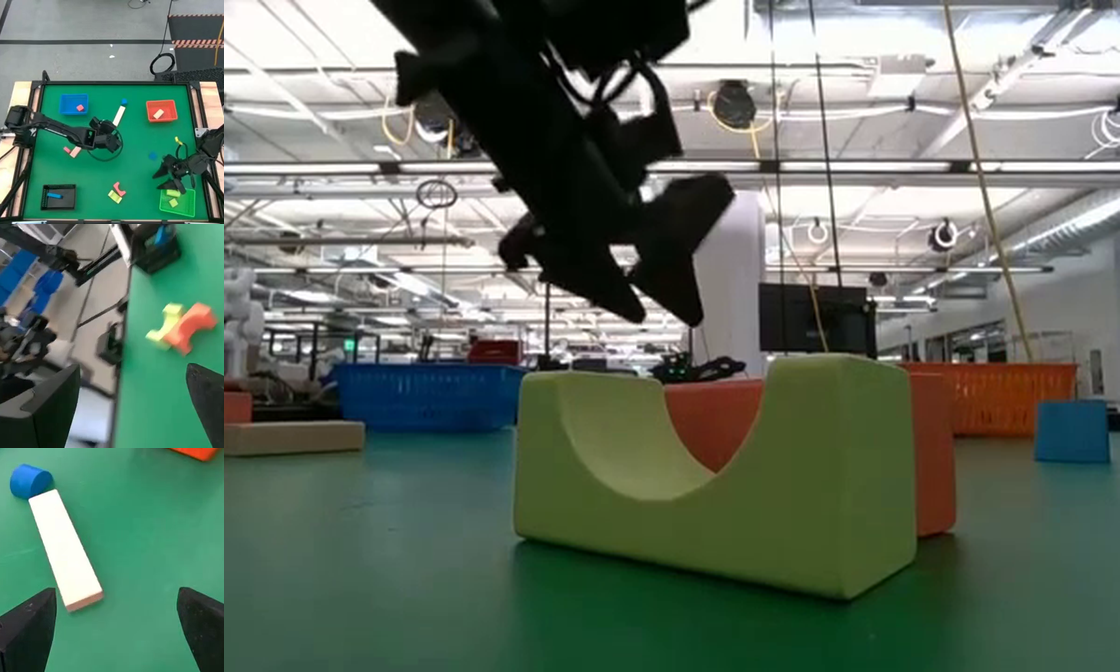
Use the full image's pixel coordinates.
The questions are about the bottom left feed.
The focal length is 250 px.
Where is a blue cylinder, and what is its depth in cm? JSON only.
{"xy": [30, 480], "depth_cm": 25.0}
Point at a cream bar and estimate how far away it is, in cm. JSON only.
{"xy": [65, 549], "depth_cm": 21.0}
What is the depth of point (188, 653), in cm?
16.8
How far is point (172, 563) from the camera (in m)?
0.204
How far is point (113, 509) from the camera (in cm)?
24.2
